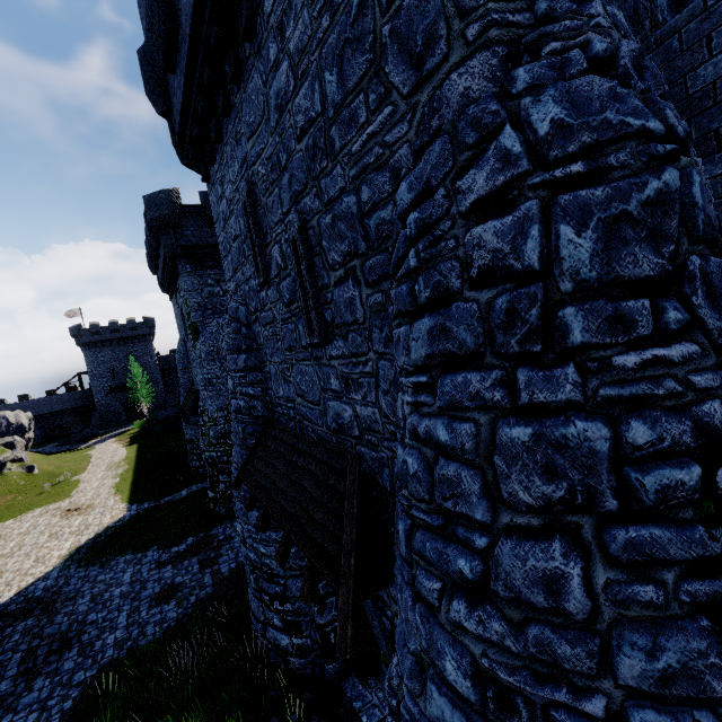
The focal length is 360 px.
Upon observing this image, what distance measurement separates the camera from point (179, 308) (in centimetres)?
2238

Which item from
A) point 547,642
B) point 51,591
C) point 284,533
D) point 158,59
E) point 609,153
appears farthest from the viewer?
point 51,591

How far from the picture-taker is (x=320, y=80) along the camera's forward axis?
4.34 meters

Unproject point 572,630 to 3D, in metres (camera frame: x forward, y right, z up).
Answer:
(2.32, 1.36, -1.73)

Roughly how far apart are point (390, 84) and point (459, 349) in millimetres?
2608

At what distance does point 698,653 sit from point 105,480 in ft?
115

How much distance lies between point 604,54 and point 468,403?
247 centimetres

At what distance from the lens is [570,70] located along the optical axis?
2.40 meters

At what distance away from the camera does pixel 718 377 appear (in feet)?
7.04

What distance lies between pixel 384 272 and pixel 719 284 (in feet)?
8.85

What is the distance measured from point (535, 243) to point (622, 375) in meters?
0.95

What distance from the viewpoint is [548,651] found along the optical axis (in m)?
2.38

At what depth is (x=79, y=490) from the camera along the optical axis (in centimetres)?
2684

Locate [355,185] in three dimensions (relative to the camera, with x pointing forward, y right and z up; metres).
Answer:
(4.15, -0.06, 2.02)

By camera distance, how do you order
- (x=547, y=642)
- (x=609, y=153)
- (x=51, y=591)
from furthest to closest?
(x=51, y=591) > (x=547, y=642) > (x=609, y=153)

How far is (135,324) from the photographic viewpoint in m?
60.8

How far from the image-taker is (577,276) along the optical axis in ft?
7.08

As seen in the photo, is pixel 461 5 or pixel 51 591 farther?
pixel 51 591

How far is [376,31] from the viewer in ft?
11.1

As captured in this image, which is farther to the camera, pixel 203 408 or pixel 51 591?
pixel 203 408

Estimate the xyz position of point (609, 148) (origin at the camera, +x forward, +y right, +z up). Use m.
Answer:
(2.16, 1.49, 1.27)

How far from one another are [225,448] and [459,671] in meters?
18.3

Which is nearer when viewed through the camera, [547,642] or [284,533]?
[547,642]
